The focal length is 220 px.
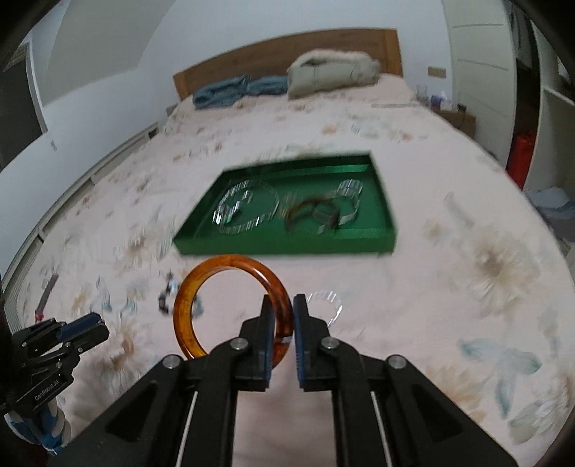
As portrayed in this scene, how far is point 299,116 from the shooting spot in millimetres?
770

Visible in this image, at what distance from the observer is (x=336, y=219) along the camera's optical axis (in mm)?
290

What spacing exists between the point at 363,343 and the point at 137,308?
0.295m

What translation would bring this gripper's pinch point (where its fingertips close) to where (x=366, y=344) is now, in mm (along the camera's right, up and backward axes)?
(72, -56, -44)

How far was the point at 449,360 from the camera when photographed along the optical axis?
134 millimetres

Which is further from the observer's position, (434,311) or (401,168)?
(401,168)

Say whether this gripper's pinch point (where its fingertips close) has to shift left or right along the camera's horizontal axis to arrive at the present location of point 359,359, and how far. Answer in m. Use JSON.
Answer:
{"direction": "right", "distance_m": 0.025}

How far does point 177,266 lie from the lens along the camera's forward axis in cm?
30.0

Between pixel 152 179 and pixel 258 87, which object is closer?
pixel 152 179

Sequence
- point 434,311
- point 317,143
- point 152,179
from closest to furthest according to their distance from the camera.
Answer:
1. point 434,311
2. point 317,143
3. point 152,179

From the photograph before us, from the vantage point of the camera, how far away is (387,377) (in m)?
0.059

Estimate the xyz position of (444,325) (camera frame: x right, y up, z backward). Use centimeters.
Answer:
(15.2, -8.0, -15.8)

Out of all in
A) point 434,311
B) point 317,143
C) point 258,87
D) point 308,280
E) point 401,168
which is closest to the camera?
point 434,311

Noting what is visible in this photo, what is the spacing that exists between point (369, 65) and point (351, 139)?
873 millimetres

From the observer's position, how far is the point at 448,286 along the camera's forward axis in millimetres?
183

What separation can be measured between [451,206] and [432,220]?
57 millimetres

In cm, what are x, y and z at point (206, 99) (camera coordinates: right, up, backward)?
(-54.0, 98.7, -123.1)

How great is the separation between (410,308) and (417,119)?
0.724 meters

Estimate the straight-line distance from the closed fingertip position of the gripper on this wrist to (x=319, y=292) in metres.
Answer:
0.102

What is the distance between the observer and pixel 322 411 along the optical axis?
139mm

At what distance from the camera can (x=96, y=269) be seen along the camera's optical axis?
34.3 centimetres

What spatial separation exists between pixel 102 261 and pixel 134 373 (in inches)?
11.90

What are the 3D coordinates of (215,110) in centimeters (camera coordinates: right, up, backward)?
(-46.1, 87.6, -123.7)

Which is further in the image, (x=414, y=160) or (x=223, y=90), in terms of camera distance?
(x=223, y=90)

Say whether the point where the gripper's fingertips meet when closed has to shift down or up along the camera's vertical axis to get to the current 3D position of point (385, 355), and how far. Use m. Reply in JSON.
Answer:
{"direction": "down", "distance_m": 0.063}

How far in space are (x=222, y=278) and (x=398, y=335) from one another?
8.26 inches

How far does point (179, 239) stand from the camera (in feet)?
1.018
